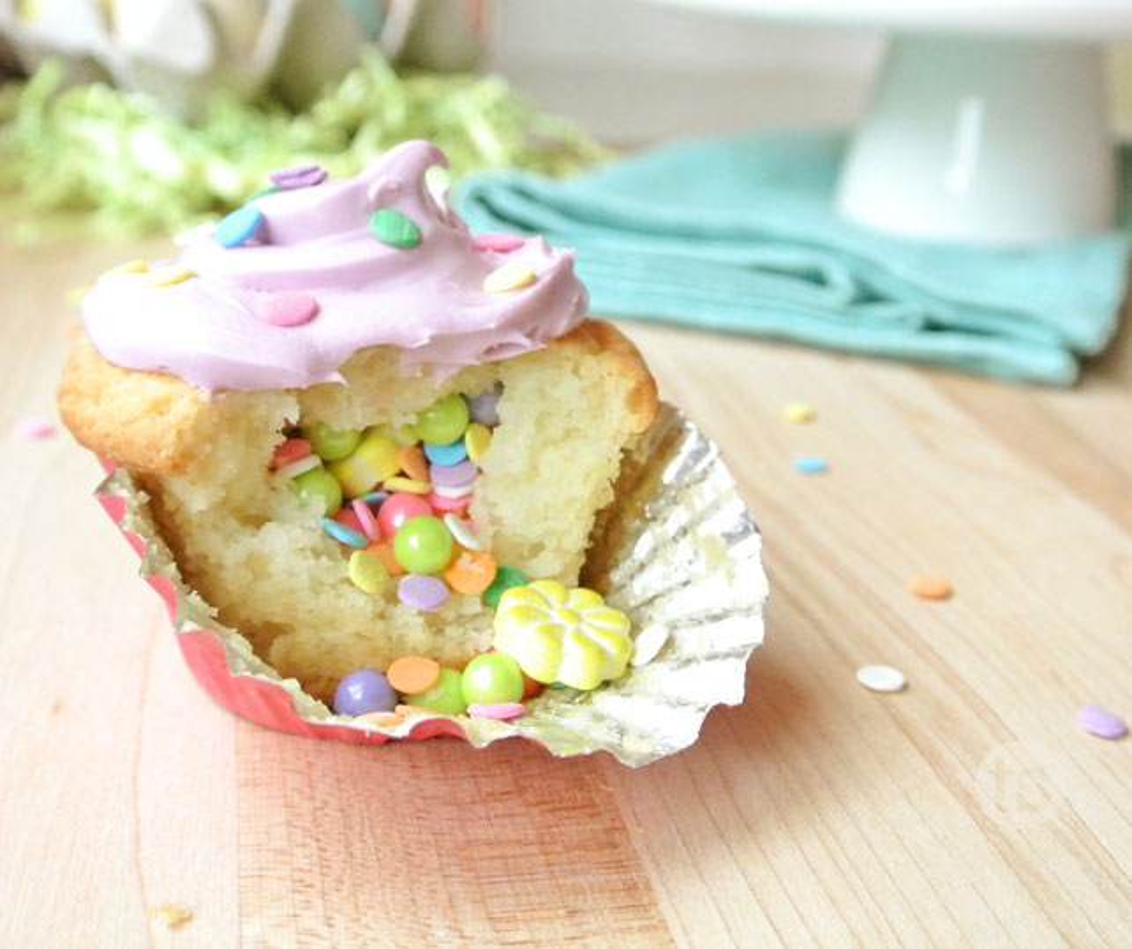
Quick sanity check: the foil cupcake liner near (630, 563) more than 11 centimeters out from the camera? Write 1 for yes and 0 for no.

1

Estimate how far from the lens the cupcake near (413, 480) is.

25.0 centimeters.

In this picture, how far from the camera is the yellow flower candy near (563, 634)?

23.8 centimeters.

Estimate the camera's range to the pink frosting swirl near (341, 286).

23.4 centimeters.

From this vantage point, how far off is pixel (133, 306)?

23.2 centimeters.

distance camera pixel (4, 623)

26.1 centimeters.

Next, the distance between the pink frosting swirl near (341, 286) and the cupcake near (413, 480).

2.8 centimeters.

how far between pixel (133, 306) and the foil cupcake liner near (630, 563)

6.7 centimeters.

